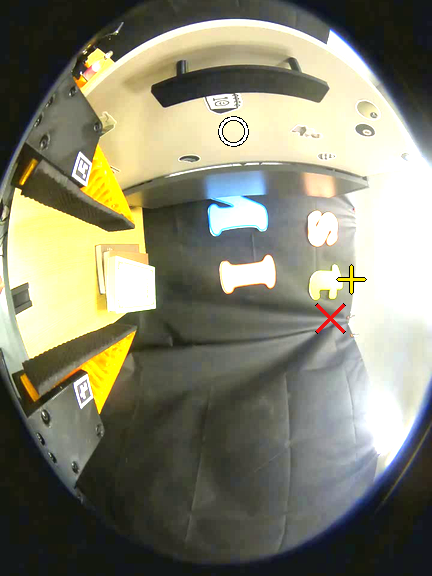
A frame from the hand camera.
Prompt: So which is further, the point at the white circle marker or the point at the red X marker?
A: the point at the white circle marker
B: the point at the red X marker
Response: B

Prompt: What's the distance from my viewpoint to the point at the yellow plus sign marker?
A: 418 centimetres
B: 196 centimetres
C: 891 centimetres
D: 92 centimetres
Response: D

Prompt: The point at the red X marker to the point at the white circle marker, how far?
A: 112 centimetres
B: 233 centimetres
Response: A

